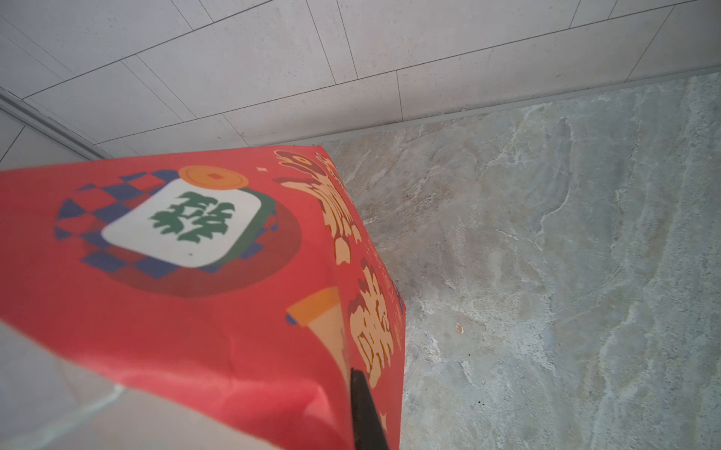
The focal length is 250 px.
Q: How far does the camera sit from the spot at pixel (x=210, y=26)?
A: 35.0 centimetres.
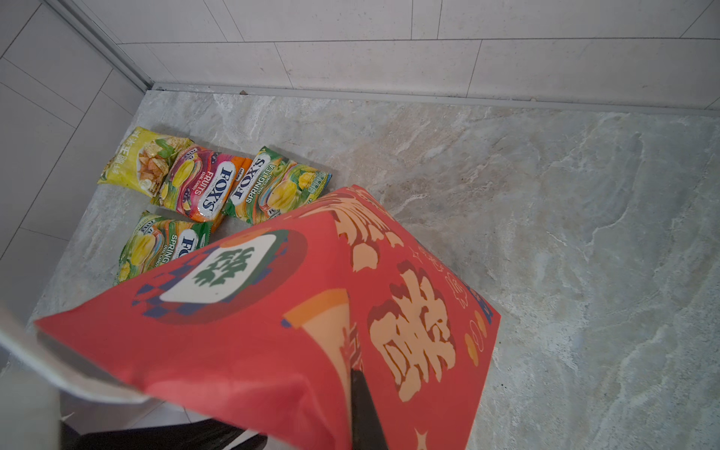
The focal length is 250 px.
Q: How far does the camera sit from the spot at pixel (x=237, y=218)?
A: 44.3 centimetres.
